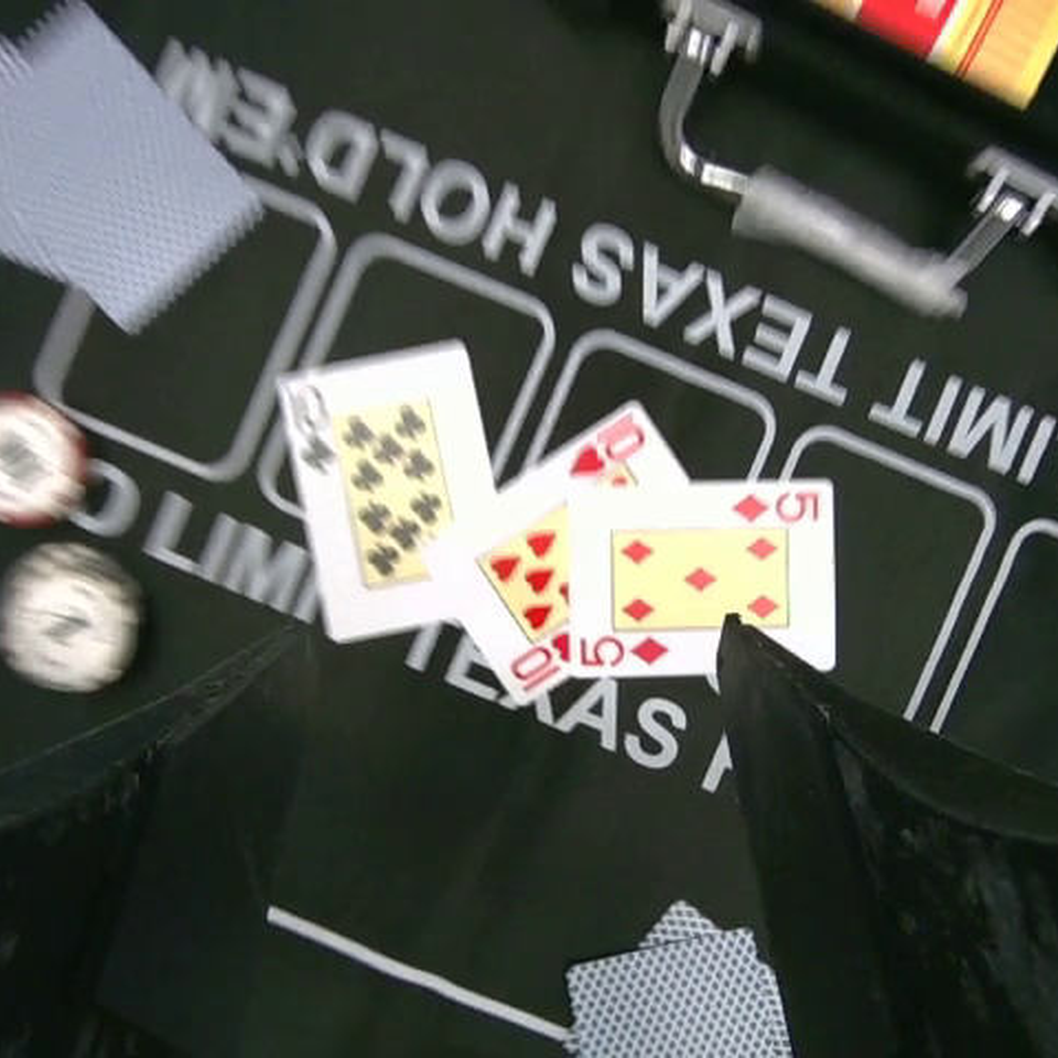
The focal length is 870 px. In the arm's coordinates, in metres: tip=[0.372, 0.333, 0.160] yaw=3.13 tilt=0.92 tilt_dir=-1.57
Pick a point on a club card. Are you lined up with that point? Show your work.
Club card: pixel (384, 435)
Spot straight below the gripper: (539, 614)
Gap right in the image ≈ -0.050 m
Gap up in the image ≈ 0.058 m
Image right, in the arm's axes = (cos(yaw), sin(yaw)) = (cos(3.13), sin(3.13)) = (-1.000, 0.012)
Image up, in the arm's axes = (-sin(yaw), cos(yaw)) = (-0.012, -1.000)
Move = gap right × image right + gap up × image up = -0.050 × (-1.000, 0.012) + 0.058 × (-0.012, -1.000) = (0.049, -0.059) m
Goal = tip + move = (0.372, 0.333) + (0.049, -0.059) = (0.421, 0.274) m
Distance to move = √(0.049² + (-0.059)²) = 0.077 m
Lined up (within 0.02 m)? 0.077 ≥ 0.02, so no
